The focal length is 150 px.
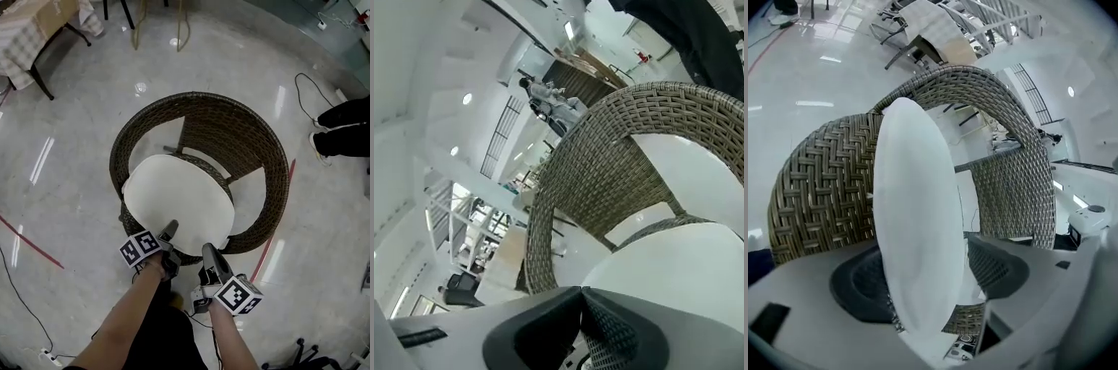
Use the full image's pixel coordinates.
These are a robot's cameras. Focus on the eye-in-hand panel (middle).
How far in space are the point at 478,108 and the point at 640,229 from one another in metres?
7.024

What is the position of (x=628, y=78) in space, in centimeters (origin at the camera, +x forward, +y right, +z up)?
(298.4, 146.5, 249.9)

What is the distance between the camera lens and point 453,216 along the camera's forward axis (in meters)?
1.723

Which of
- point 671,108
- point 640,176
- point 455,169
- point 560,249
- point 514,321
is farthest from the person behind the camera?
point 455,169

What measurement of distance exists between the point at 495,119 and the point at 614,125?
6831 mm

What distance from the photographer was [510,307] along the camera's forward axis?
67mm

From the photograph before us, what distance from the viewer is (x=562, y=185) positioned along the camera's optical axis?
375 mm

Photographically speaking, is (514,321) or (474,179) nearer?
(514,321)

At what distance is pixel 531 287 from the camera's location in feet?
1.091

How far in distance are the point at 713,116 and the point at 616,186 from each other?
0.755ft

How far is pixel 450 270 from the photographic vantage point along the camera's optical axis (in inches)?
151.39

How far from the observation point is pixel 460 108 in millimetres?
5450

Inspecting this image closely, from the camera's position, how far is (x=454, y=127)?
571.3 cm

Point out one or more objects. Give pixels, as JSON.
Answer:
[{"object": "cushion", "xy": [684, 274]}]

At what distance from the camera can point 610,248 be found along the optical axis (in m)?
0.384

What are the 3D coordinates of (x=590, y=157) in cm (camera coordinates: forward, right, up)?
(32.0, 6.4, 5.8)

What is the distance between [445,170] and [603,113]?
7.612 ft

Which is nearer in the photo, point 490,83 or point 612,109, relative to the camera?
point 612,109
